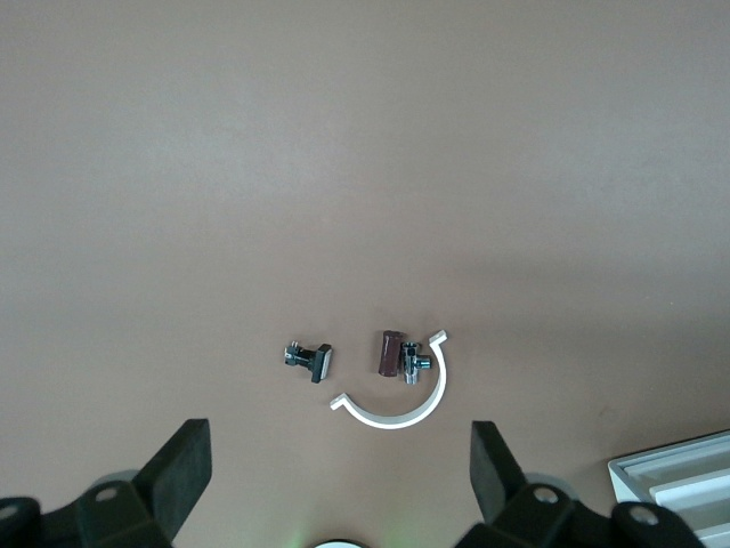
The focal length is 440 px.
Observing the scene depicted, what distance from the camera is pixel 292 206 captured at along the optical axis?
619 mm

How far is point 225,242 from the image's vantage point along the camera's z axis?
63.1 centimetres

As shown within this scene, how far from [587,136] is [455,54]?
0.209 metres

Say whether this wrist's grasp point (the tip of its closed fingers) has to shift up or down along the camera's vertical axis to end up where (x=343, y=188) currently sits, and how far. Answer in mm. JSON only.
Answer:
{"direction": "up", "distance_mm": 187}

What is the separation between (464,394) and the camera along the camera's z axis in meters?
0.657

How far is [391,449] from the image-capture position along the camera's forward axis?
67.5 cm

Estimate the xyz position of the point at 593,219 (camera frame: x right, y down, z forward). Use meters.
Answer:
(0.312, -0.082, 0.609)

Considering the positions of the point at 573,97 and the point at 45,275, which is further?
the point at 45,275

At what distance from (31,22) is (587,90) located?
0.748 meters

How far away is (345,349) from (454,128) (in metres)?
0.347

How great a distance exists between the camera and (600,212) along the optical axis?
60.7 cm

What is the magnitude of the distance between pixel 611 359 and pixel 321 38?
0.606 m

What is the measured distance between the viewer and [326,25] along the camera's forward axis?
0.578m

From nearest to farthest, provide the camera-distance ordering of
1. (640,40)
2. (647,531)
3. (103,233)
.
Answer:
(647,531) < (640,40) < (103,233)

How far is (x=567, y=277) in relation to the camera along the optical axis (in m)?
0.624

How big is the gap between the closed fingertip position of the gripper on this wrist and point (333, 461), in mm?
565

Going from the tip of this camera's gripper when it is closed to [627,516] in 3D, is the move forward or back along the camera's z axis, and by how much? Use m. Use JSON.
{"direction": "back", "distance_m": 0.067}

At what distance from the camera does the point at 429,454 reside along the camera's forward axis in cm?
67.5

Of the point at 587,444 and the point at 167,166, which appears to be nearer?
the point at 167,166

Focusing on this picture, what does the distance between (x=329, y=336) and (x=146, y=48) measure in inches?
18.33

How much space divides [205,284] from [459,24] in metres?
0.496

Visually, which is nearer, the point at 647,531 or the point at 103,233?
the point at 647,531

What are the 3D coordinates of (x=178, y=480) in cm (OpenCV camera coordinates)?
(-5.4, 5.7, 12.5)

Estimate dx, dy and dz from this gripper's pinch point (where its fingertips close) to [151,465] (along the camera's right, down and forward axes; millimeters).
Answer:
(-48, -12, -46)

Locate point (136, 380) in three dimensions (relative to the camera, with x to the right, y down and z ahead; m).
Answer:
(-0.355, 0.155, 0.671)

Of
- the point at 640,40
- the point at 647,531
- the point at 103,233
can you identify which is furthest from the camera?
the point at 103,233

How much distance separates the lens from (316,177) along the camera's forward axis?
0.611 m
